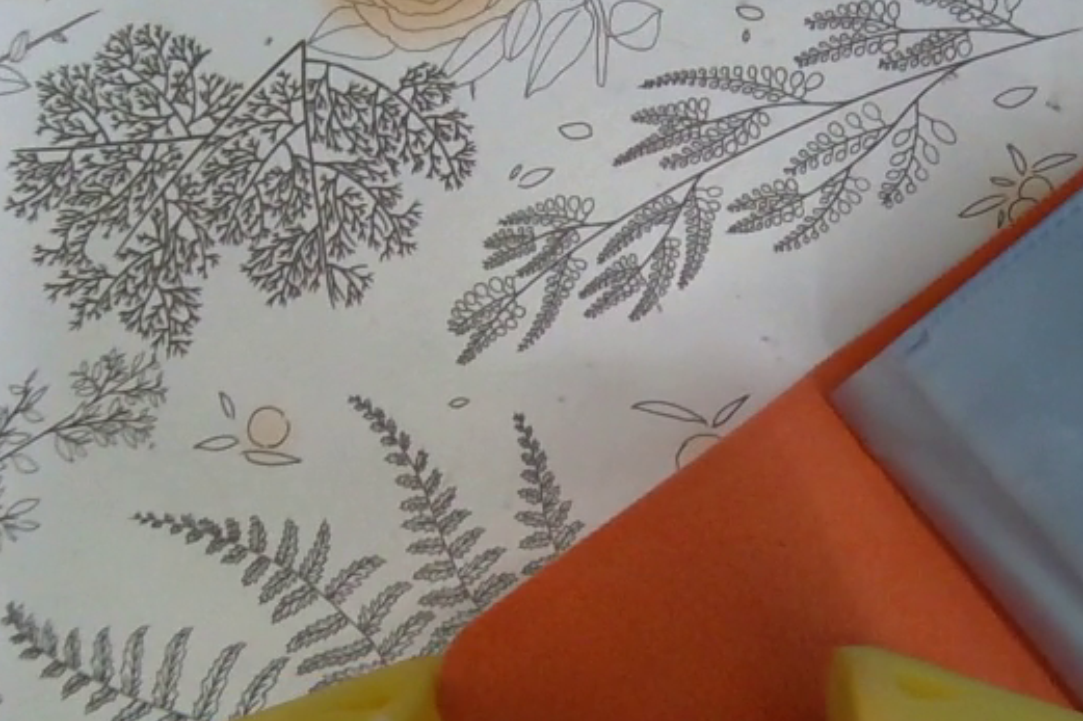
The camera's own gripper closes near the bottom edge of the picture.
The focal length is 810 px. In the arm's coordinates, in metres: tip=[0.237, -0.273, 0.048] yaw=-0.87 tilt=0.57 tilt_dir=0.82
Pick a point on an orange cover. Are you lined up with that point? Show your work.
Orange cover: at (689, 665)
Where the gripper would land: (650, 686)
Error right in the picture ≈ 0.006 m
Error up in the picture ≈ 0.002 m
Picture right, in the arm's axes = (cos(yaw), sin(yaw)) = (cos(-0.87), sin(-0.87)) = (0.645, -0.764)
Picture up, in the arm's axes = (-sin(yaw), cos(yaw)) = (0.764, 0.645)
Move = error right × picture right + error up × picture up = 0.006 × (0.645, -0.764) + 0.002 × (0.764, 0.645) = (0.005, -0.003) m
New position = tip + move = (0.237, -0.273) + (0.005, -0.003) = (0.242, -0.276) m
Length of the move = √(0.005² + (-0.003)²) = 0.006 m
Lined up (within 0.02 m)? 0.006 < 0.02, so yes
